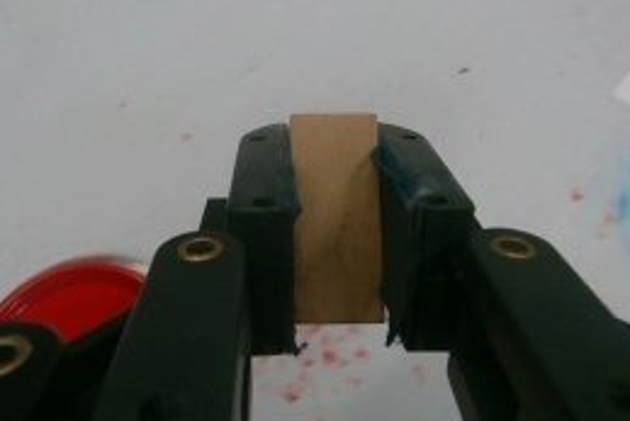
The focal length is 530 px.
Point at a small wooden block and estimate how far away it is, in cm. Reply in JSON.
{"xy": [332, 137], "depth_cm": 10.5}
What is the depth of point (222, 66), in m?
0.216
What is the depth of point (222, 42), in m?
0.221
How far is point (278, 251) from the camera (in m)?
0.084
